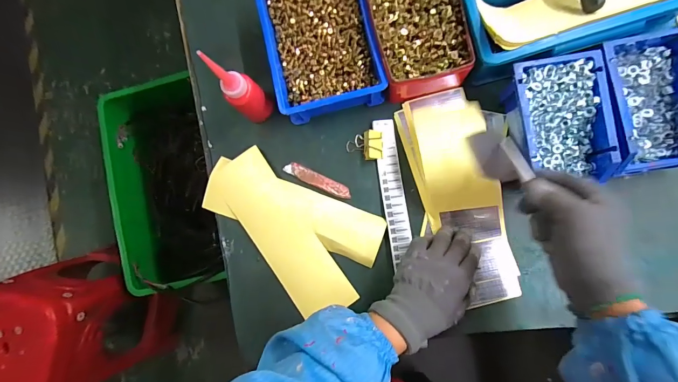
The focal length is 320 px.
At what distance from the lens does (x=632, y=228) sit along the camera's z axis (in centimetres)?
43.5

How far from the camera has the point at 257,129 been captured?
51.0cm

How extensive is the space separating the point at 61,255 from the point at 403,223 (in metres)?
1.596

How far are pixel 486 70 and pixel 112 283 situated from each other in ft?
3.740

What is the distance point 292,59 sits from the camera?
45.3cm

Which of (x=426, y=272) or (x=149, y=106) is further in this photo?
(x=149, y=106)

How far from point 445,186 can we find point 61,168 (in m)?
1.619

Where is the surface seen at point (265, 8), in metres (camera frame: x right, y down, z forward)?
(-0.102, -0.251, 0.449)

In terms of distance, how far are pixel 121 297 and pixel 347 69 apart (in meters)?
1.014

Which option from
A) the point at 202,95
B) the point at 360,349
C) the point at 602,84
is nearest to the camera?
the point at 360,349

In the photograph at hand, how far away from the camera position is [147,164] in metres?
1.027

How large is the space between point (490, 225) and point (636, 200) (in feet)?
0.652

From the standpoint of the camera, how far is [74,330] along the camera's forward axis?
857 millimetres

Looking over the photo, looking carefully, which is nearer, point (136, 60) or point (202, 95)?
point (202, 95)

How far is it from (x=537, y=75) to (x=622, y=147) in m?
0.126

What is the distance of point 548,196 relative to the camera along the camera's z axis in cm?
30.6

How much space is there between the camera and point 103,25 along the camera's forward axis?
4.726ft

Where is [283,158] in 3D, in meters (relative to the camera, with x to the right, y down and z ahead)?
(-0.084, -0.049, 0.486)

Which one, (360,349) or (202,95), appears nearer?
(360,349)

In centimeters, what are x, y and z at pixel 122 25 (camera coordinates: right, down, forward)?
(-99.0, -75.8, 148.5)

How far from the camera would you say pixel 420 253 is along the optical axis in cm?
40.4

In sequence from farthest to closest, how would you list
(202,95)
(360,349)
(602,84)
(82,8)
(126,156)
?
(82,8) → (126,156) → (202,95) → (602,84) → (360,349)

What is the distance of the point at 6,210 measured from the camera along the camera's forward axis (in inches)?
56.17
